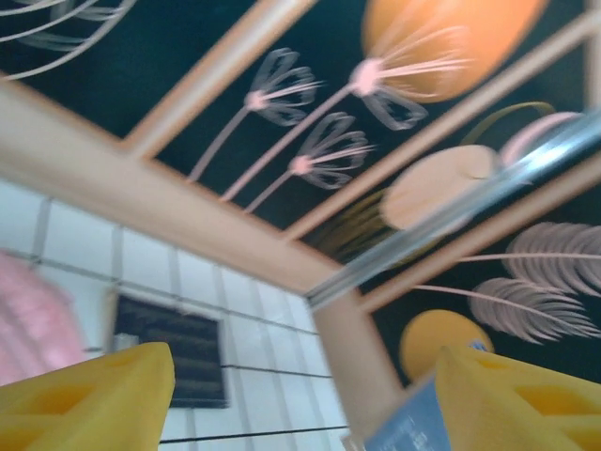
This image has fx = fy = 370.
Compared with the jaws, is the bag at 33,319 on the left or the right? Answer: left
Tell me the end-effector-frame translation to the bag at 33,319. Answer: left by 21.3 cm, then down by 12.3 cm, then forward by 15.9 cm
